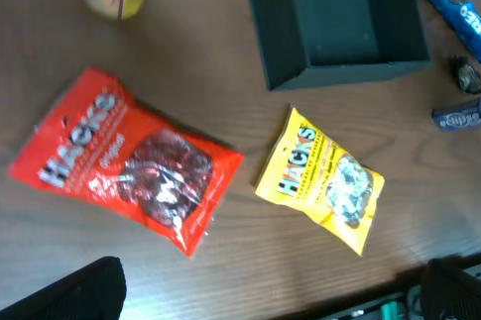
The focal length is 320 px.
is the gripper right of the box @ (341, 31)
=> No.
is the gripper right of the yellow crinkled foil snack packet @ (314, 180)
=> No.
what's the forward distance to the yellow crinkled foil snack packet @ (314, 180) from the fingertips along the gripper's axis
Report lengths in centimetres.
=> Roughly 24.1 centimetres.
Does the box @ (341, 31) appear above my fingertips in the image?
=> Yes.
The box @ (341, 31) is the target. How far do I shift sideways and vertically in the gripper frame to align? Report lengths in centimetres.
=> Right: 9.7 centimetres, up: 3.8 centimetres.
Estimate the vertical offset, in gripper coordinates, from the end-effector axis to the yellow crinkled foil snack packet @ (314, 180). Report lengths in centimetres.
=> Down: 10.6 centimetres.
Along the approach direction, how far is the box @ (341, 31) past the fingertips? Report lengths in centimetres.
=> Roughly 40.0 centimetres.
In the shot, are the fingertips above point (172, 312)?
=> Yes.
